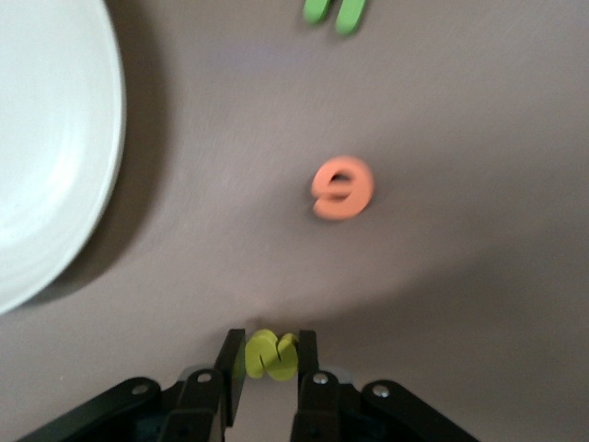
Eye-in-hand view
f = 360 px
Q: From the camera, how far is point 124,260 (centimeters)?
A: Close to 17.6 centimeters.
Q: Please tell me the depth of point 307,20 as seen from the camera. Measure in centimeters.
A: It's 15.7 centimeters away.
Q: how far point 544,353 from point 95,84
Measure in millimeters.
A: They're about 233 millimeters apart.
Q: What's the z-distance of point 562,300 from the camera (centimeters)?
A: About 16.0 centimeters.
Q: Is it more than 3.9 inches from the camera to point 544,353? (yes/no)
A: Yes
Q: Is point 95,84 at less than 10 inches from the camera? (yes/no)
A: Yes
